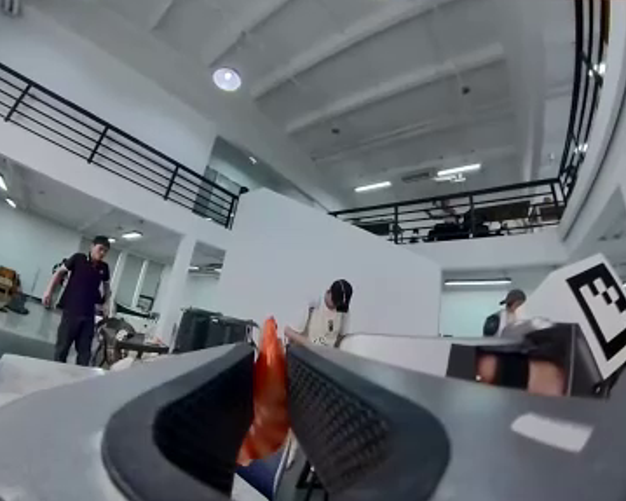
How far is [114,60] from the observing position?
3248 millimetres

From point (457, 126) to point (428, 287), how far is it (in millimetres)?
5127

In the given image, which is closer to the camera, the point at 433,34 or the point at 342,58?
the point at 433,34

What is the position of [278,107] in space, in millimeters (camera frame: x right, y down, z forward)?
(-823, -3650, 6059)

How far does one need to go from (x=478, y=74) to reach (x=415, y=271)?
15.416 feet

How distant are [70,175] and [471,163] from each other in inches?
373.27

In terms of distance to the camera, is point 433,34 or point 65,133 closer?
point 65,133

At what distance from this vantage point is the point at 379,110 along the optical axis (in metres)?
5.815

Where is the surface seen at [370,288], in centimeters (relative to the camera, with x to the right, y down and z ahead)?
(71.4, 48.0, 329.0)

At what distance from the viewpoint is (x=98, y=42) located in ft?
9.607

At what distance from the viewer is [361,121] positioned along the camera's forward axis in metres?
6.209

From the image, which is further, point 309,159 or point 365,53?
point 309,159

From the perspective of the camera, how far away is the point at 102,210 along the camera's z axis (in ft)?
13.470

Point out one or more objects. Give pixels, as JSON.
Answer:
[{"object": "shrimp", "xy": [267, 409]}]

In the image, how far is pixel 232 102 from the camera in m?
5.429

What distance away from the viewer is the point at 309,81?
5239 millimetres

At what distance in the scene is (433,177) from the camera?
7.257 metres

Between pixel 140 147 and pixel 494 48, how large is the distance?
7.079 meters
